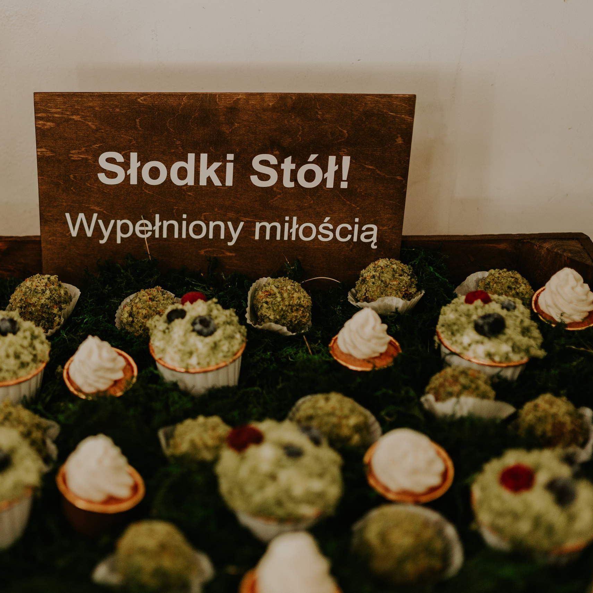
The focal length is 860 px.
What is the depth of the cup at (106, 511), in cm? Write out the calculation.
Endpoints: (57, 488), (145, 488)
Physical span ≈ 5.1 cm
Span in the image = 145 - 57 = 88 px
Depth = focal length × physical span / span in the image = 860 × 5.1 / 88 = 49.8 cm
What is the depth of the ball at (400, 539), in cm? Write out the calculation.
Endpoints: (351, 545), (462, 545)
Physical span ≈ 6.0 cm
Span in the image = 462 - 351 = 111 px
Depth = focal length × physical span / span in the image = 860 × 6.0 / 111 = 46.5 cm
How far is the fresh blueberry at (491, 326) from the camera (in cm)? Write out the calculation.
Endpoints: (473, 325), (505, 325)
Physical span ≈ 2.1 cm
Span in the image = 505 - 473 = 32 px
Depth = focal length × physical span / span in the image = 860 × 2.1 / 32 = 56.4 cm
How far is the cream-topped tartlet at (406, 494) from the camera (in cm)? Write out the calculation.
Endpoints: (366, 472), (454, 472)
Physical span ≈ 5.1 cm
Span in the image = 454 - 366 = 88 px
Depth = focal length × physical span / span in the image = 860 × 5.1 / 88 = 49.8 cm
